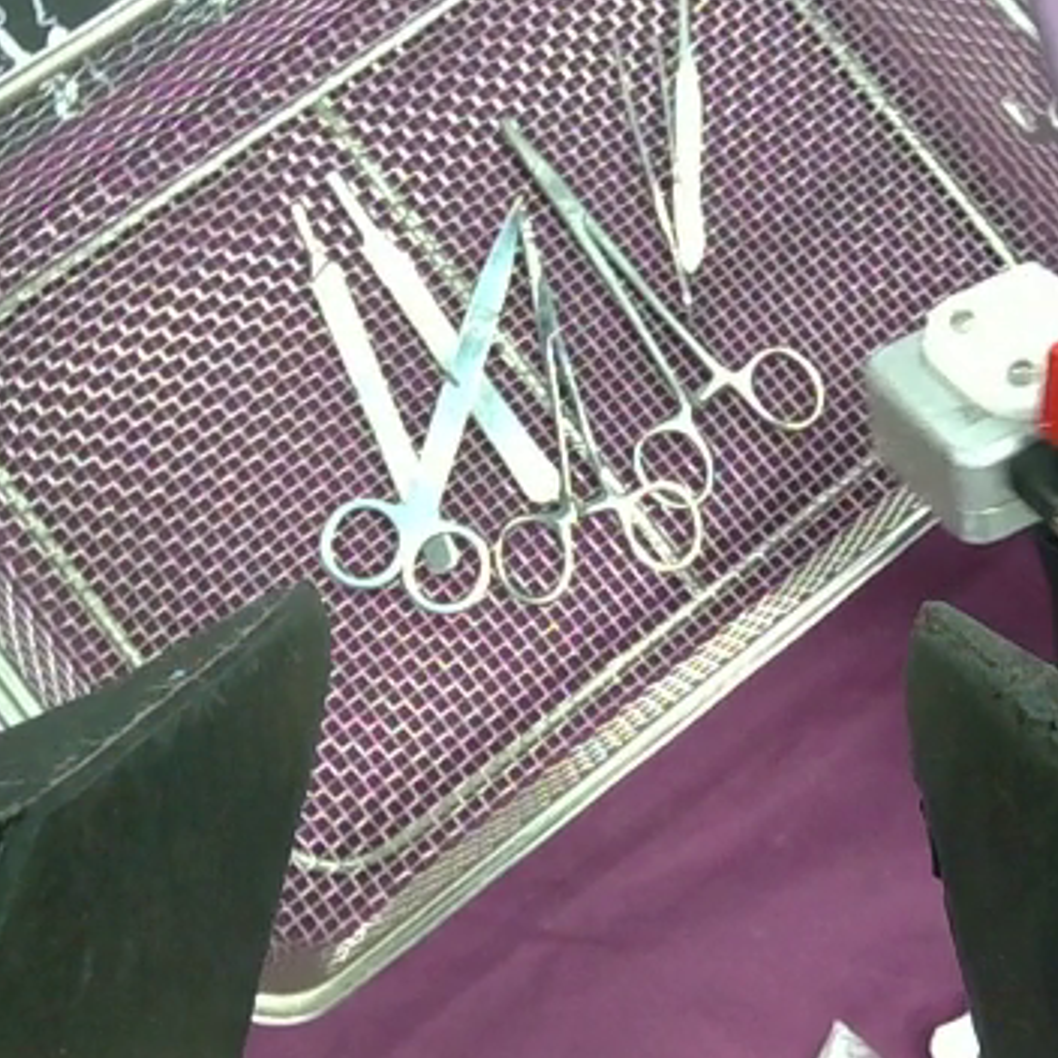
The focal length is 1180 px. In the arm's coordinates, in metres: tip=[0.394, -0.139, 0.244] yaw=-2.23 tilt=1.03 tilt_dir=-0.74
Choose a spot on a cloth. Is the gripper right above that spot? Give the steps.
Cloth: pixel (614, 1023)
Spot straight below the gripper: (533, 646)
Offset right in the picture ≈ 0.025 m
Offset up in the picture ≈ -0.114 m
Picture right, in the arm's axes = (cos(yaw), sin(yaw)) = (cos(-2.23), sin(-2.23)) = (-0.612, -0.790)
Picture up, in the arm's axes = (-sin(yaw), cos(yaw)) = (0.790, -0.612)
Move = offset right · picture right + offset up · picture up = 0.025 · (-0.612, -0.790) + (-0.114) · (0.790, -0.612) = (-0.105, 0.050) m
Target = tip + move = (0.394, -0.139) + (-0.105, 0.050) = (0.289, -0.089) m
Length of the move = √((-0.105)² + 0.050²) = 0.116 m
Lined up (within 0.02 m)? 0.116 ≥ 0.02, so no
